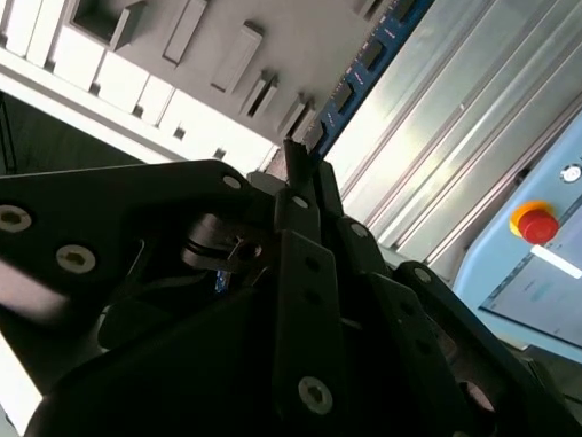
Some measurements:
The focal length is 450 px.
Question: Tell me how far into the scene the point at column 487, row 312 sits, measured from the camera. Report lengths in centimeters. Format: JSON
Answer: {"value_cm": 46.9}

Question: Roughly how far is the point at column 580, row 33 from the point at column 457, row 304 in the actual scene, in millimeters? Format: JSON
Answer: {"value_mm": 346}

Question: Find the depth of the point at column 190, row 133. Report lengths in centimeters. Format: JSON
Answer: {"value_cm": 39.8}

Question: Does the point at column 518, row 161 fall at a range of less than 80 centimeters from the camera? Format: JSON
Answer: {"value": true}

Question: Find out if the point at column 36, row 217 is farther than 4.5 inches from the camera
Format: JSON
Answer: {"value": false}

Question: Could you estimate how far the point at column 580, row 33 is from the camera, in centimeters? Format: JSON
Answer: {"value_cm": 36.0}

